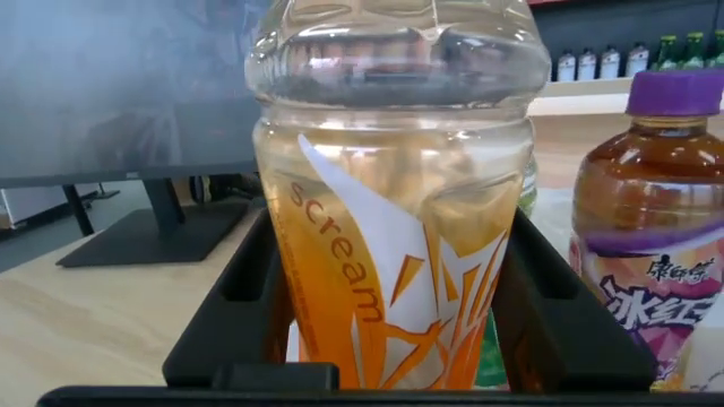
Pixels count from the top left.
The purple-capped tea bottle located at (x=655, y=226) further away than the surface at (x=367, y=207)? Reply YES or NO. YES
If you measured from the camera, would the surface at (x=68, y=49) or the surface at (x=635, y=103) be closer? surface at (x=635, y=103)
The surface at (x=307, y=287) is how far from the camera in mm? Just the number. 83
